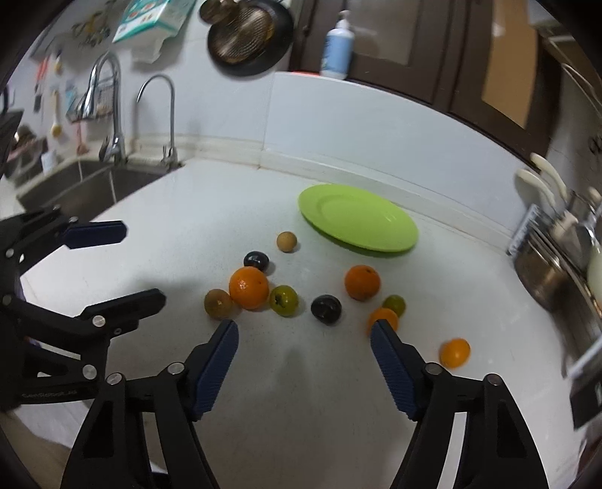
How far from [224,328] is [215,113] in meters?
0.587

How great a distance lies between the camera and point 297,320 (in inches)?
8.70

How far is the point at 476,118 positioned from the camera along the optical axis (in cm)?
36.9

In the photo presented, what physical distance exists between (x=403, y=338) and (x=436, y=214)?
1.248ft

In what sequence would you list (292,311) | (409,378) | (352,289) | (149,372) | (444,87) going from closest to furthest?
(409,378) → (149,372) → (292,311) → (352,289) → (444,87)

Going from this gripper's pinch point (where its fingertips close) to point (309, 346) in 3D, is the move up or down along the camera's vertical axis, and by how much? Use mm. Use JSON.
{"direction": "down", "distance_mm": 44}

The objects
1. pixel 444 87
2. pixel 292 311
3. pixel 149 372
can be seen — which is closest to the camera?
pixel 149 372

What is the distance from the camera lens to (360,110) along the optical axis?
408 millimetres

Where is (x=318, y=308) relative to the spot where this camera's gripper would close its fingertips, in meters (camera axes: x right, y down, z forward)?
(0.012, 0.010, 0.085)

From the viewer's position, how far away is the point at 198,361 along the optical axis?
0.247ft

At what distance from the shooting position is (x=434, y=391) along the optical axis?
59 millimetres

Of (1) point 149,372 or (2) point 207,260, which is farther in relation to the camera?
(2) point 207,260

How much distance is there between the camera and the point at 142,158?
53.5cm

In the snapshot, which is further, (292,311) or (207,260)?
(207,260)

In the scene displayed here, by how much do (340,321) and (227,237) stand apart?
0.183 m

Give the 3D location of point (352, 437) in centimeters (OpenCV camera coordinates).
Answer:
(3.7, 14.0, 13.8)

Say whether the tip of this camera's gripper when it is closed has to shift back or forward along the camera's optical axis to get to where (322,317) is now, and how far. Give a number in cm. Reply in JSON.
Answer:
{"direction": "forward", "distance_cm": 8.4}

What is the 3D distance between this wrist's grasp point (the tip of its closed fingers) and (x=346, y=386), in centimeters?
9.3

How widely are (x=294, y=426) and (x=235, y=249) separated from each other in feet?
0.701

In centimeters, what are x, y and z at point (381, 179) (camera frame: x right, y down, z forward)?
(17.3, -17.8, 48.1)

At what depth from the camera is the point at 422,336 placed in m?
0.226

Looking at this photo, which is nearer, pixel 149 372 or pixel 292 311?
pixel 149 372

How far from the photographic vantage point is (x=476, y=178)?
409 millimetres

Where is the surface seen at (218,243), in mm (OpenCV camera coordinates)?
(-113, -20, 289)

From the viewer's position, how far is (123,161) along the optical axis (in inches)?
20.66

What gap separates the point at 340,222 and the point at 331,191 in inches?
3.90

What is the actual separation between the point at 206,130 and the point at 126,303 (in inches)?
22.86
